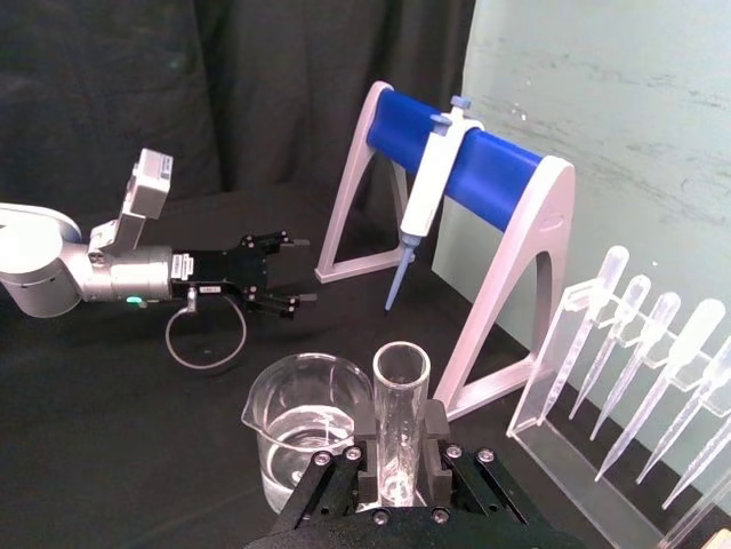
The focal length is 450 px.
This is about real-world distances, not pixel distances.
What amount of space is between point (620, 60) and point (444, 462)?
0.752 meters

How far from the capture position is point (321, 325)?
0.598 meters

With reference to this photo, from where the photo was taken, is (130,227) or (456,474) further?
(130,227)

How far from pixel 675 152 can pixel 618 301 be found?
1.430ft

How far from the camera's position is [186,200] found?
860 millimetres

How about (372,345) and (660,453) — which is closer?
(660,453)

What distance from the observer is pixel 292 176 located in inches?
38.02

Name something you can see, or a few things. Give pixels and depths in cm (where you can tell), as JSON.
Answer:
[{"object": "tube", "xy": [400, 412], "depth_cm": 14.2}, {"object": "beaker", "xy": [299, 427]}]

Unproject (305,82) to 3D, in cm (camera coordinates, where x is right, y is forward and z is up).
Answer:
(-11.3, 85.5, 36.7)

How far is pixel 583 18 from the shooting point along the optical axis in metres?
0.710

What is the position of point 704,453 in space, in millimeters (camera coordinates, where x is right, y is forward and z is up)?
(244, 320, -128)

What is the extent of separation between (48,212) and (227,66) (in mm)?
465

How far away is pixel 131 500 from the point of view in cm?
38.8

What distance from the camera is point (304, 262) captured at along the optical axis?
28.17 inches

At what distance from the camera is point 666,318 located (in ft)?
1.034

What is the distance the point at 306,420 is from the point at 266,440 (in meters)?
0.105

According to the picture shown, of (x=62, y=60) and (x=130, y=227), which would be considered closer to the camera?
(x=130, y=227)

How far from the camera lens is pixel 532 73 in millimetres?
812
